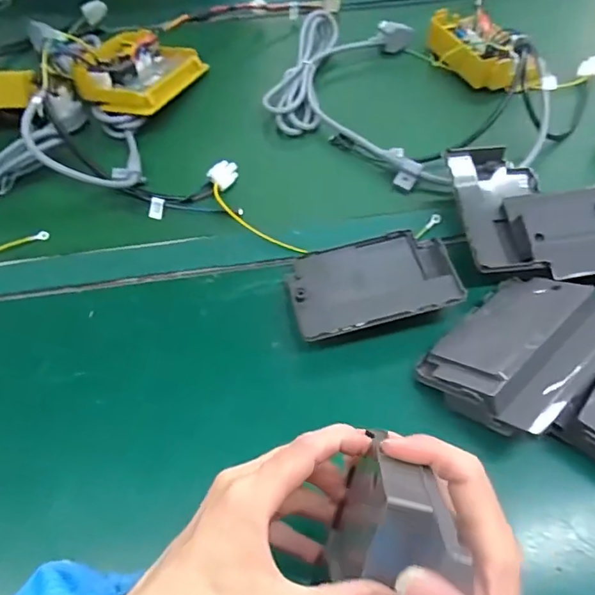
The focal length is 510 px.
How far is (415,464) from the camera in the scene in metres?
0.236

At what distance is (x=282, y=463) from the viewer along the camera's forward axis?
237mm

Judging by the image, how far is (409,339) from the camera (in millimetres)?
403

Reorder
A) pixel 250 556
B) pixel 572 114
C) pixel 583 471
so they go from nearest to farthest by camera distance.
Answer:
pixel 250 556
pixel 583 471
pixel 572 114

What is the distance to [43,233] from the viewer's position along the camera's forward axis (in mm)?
484

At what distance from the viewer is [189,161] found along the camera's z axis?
2.091 ft

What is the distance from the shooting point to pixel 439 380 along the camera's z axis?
1.211ft

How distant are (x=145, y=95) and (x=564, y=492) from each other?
0.538 metres

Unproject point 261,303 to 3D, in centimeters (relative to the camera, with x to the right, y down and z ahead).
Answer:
(-3.0, 0.5, 42.9)

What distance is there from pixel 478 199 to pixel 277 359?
0.759ft

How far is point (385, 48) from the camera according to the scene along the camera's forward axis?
2.174 feet

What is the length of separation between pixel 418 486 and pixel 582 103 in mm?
551

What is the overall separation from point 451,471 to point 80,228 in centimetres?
41.3

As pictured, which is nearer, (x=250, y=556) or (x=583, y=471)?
(x=250, y=556)

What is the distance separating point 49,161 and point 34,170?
0.064m

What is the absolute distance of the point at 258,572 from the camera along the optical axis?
0.723 ft

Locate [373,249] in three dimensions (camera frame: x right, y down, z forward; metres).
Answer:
(0.068, -0.043, 0.459)

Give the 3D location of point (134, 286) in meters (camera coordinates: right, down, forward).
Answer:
(-0.141, -0.009, 0.444)

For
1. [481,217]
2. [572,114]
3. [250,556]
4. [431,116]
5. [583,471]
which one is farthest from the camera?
[431,116]

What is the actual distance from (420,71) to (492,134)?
151mm

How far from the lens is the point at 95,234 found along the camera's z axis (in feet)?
1.627

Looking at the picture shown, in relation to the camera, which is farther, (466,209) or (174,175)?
(174,175)
